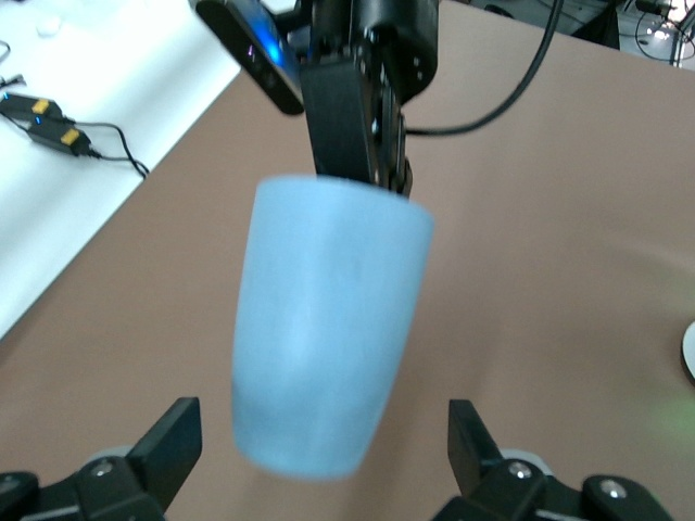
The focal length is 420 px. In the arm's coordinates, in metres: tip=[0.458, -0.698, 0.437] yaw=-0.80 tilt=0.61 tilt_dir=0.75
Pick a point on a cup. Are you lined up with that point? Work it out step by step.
Cup: at (326, 335)
Where the gripper would land if it went straight down: (328, 438)
Offset right in the picture ~ 0.000 m
Offset up in the picture ~ 0.042 m
Picture right, in the arm's axes = (cos(yaw), sin(yaw)) = (cos(-0.80), sin(-0.80)) = (0.697, -0.717)
Picture up, in the arm's axes = (-sin(yaw), cos(yaw)) = (0.717, 0.697)
Move = offset right * picture right + offset up * picture up = 0.000 * (0.697, -0.717) + 0.042 * (0.717, 0.697) = (0.030, 0.029) m
Goal = tip + move = (0.458, -0.698) + (0.030, 0.029) = (0.488, -0.669) m
Distance to move = sqrt(0.030**2 + 0.029**2) = 0.042 m
Lined up (within 0.02 m)? 0.042 >= 0.02, so no
